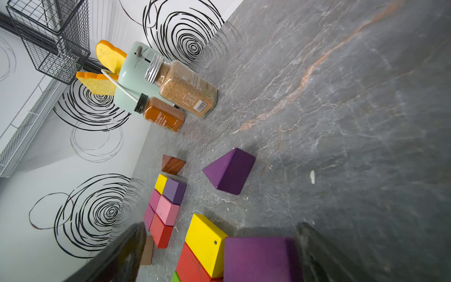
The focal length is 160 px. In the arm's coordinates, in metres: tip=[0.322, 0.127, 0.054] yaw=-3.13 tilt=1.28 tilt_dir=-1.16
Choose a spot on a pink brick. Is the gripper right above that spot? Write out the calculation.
Pink brick: at (166, 210)
Going straight down, the gripper lands at: (260, 235)
Gap right in the picture ≈ -0.177 m
Gap up in the picture ≈ 0.045 m
Picture right, in the arm's axes = (cos(yaw), sin(yaw)) = (cos(-3.13), sin(-3.13)) = (-1.000, -0.012)
Picture up, in the arm's axes = (-sin(yaw), cos(yaw)) = (0.012, -1.000)
Move = gap right · picture right + gap up · picture up = -0.177 · (-1.000, -0.012) + 0.045 · (0.012, -1.000) = (0.178, -0.043) m
Target = tip + move = (0.322, 0.127) + (0.178, -0.043) = (0.500, 0.084) m
Length of the move = √(0.178² + (-0.043)²) = 0.183 m
Lined up (within 0.02 m)? 0.183 ≥ 0.02, so no
